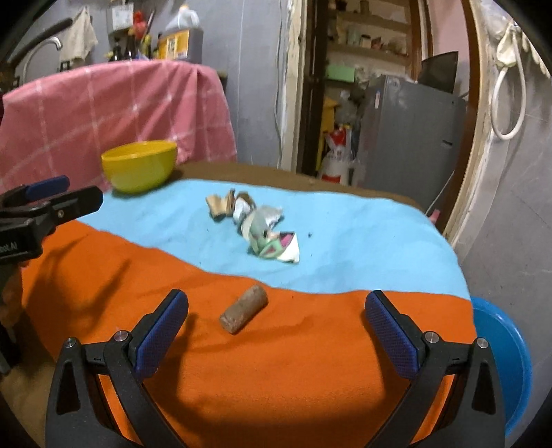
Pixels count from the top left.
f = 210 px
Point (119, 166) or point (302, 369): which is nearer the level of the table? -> It's point (302, 369).
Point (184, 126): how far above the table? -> Its height is 7.1 centimetres.
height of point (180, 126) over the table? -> It's 7.4 centimetres up.
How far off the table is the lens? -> The camera is at 11.5 centimetres.
